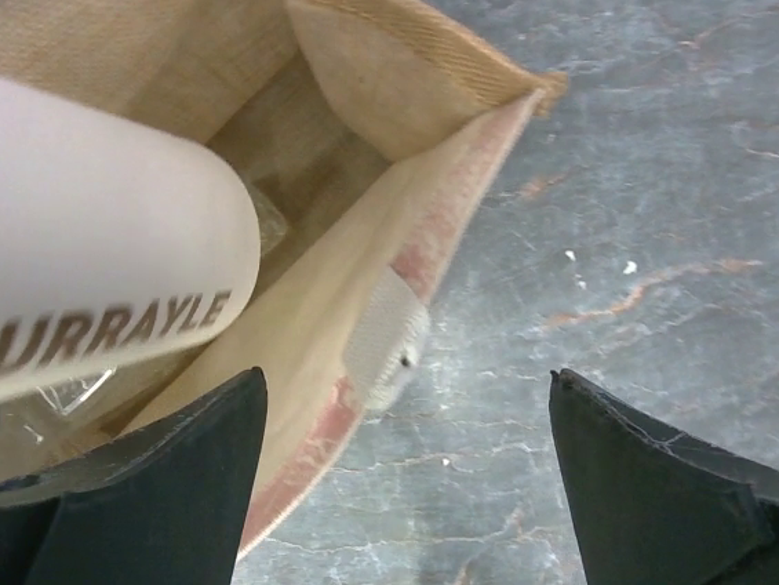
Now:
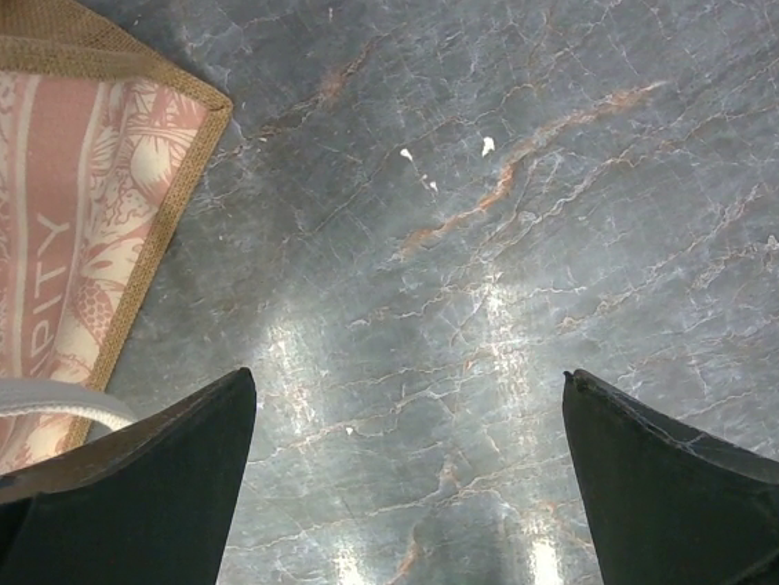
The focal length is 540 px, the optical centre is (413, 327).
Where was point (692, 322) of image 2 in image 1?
[733, 439]
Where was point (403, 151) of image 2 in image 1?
[568, 252]
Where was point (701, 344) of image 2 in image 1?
hidden
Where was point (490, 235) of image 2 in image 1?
[611, 333]
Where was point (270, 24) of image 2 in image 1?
hidden
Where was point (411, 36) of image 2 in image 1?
[602, 174]
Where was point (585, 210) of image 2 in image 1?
[683, 335]
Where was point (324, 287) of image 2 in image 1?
[470, 337]
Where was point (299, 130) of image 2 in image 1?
[497, 211]
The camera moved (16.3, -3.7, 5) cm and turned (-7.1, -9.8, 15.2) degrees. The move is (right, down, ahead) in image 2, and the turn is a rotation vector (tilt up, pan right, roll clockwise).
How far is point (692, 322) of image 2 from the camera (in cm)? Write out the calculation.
In image 1: (733, 439)
Lens distortion: small
With the camera's turn undone = (733, 439) rotated by (7.1, 9.8, -15.2) degrees = (881, 270)
Disparity in x = 881 - 692 = 189 px
Pixels from centre = 881 - 413 = 468 px
Depth = (focal length · move right - pixels from centre · move ahead) / disparity = (540 · 16.3 - 468 · 5) / 189 = (8802 - 2340) / 189 = 6462 / 189 = 34.2 cm
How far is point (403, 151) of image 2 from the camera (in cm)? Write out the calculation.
In image 1: (568, 252)
Lens distortion: small
With the camera's turn undone = (568, 252) rotated by (7.1, 9.8, -15.2) degrees = (642, 120)
Disparity in x = 642 - 403 = 239 px
Pixels from centre = 642 - 413 = 229 px
Depth = (focal length · move right - pixels from centre · move ahead) / disparity = (540 · 16.3 - 229 · 5) / 239 = (8802 - 1145) / 239 = 7657 / 239 = 32.0 cm
